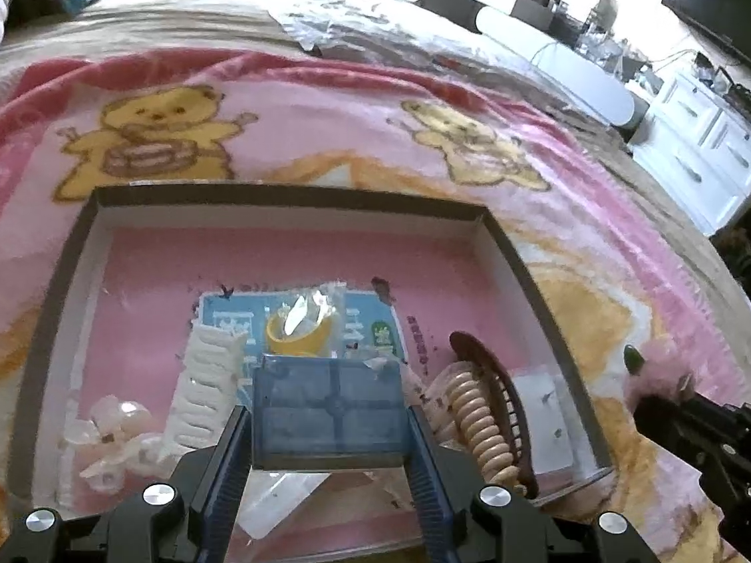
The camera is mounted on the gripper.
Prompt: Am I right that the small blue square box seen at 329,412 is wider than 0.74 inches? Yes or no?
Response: Yes

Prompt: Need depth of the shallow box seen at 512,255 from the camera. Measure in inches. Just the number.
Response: 11.1

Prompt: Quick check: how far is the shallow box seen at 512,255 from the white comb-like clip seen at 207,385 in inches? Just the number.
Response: 9.2

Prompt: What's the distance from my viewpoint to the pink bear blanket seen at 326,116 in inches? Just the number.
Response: 16.7

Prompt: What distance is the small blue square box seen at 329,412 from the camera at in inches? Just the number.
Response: 4.1

